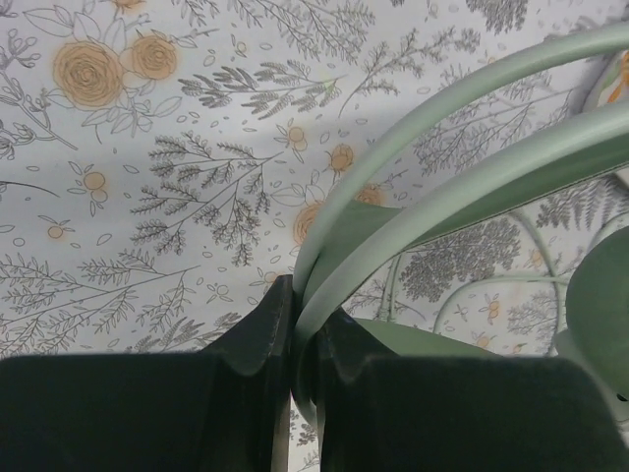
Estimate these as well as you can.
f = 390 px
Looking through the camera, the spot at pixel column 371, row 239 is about nine centimetres away.
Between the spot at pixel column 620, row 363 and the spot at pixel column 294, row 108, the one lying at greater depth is the spot at pixel column 294, row 108.
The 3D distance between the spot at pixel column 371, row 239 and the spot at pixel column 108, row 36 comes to twenty-four centimetres.
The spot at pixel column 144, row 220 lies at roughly twenty-six centimetres from the camera.
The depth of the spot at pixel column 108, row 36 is twenty-four centimetres.
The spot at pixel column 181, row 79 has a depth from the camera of twenty-five centimetres.
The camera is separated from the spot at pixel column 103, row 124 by twenty-five centimetres.
